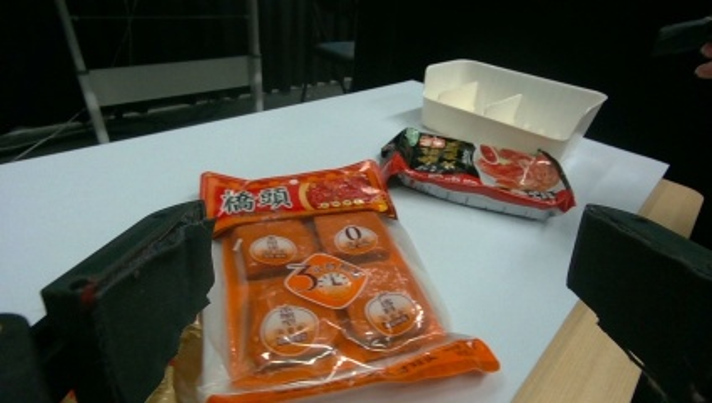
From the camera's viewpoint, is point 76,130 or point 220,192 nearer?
point 220,192

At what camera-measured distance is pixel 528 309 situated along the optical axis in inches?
11.26

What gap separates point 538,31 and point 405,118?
0.86 metres

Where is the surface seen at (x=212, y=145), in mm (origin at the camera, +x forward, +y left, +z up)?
(473, 187, 74)

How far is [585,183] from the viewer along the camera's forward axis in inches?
18.88

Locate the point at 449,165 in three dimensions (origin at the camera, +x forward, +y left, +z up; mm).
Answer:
(439, -112, 44)

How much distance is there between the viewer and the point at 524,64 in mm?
1252

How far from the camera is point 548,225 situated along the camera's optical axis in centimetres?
38.8

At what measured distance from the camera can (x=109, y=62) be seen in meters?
1.66

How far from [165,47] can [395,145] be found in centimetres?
180.5

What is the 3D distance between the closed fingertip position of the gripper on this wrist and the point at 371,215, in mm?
227

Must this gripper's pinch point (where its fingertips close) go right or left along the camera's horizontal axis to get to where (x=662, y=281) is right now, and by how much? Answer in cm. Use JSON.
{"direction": "right", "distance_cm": 4.7}

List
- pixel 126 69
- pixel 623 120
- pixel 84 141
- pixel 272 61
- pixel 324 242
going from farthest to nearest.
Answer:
pixel 272 61, pixel 84 141, pixel 126 69, pixel 623 120, pixel 324 242

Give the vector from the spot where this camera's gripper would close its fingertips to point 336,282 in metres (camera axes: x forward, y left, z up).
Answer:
(0.148, 0.024, -0.050)

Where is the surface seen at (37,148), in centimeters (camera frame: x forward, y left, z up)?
(163.1, 143.7, 24.2)

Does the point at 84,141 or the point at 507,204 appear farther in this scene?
the point at 84,141

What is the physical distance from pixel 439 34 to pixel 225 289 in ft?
4.69

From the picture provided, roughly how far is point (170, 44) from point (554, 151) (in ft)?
6.33

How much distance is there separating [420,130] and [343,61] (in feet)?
4.53

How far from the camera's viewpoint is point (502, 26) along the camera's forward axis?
125.3cm

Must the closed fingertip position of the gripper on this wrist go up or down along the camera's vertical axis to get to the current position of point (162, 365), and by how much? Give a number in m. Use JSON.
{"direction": "down", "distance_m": 0.023}

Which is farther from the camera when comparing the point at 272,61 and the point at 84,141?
the point at 272,61

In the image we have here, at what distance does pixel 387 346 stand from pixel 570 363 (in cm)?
13.6

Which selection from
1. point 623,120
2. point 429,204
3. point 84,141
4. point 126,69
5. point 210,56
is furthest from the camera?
point 210,56

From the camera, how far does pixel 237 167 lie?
0.43m

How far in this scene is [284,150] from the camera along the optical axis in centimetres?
48.0

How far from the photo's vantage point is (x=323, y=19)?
2491 mm
